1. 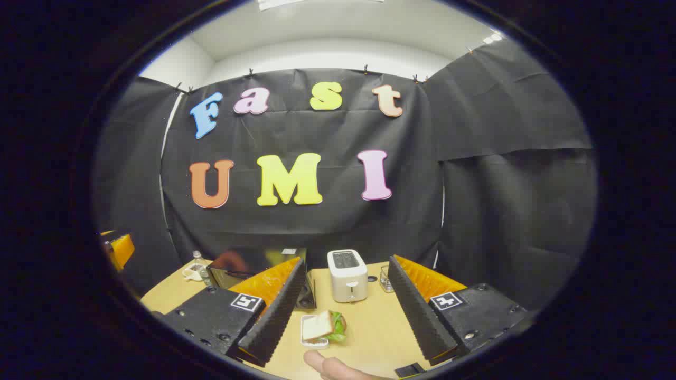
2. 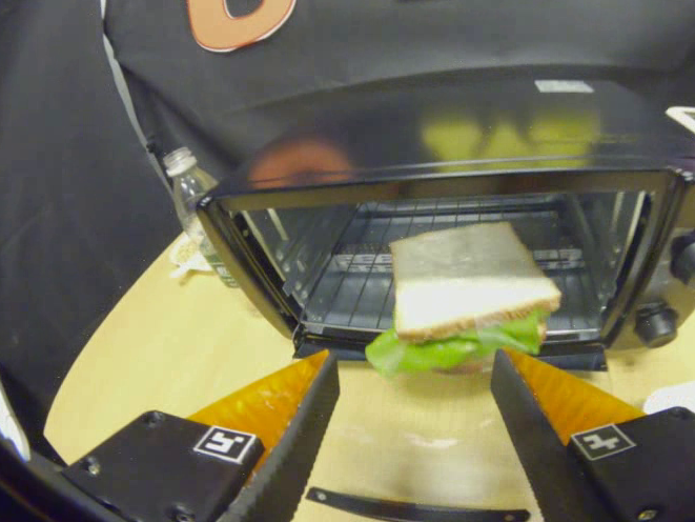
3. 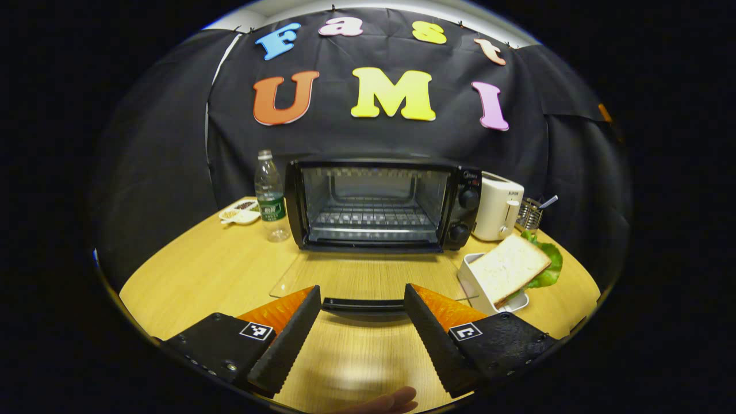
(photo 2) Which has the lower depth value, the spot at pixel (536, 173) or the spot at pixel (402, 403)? The spot at pixel (536, 173).
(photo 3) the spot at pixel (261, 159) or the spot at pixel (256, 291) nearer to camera The spot at pixel (256, 291).
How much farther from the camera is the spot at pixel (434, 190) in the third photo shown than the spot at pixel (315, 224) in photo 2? 0.047 metres.
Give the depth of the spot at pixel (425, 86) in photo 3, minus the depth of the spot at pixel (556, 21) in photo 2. 0.270 metres.
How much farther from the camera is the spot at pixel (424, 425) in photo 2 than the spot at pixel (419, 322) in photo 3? 0.142 metres.
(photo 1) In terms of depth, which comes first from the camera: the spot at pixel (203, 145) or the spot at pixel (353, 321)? The spot at pixel (353, 321).
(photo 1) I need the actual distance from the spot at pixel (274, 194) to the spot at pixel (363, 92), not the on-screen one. 0.904 metres.
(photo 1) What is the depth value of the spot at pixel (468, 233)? 0.738 metres.
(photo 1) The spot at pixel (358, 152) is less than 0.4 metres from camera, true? No.
